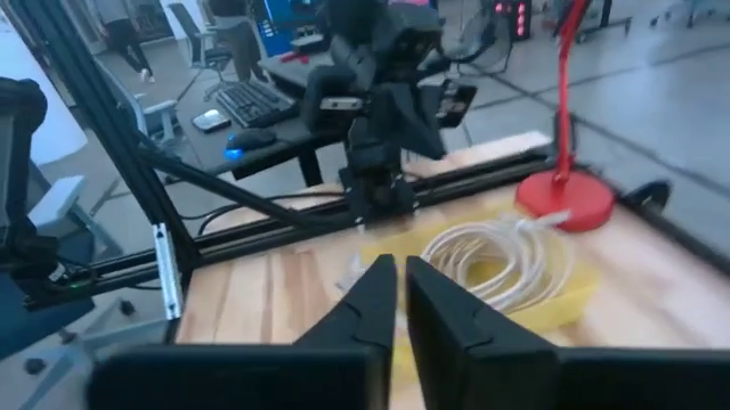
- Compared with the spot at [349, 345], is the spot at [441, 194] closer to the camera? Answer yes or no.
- no
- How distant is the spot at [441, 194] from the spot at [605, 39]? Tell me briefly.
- ~4.03 meters
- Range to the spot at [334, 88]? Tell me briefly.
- 0.34 meters, roughly.
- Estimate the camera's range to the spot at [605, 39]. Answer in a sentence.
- The camera is 3.61 meters from the spot at [605, 39].
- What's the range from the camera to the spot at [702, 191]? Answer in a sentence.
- It's 1.75 meters away.
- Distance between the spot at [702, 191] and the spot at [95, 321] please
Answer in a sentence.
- They're about 2.88 meters apart.
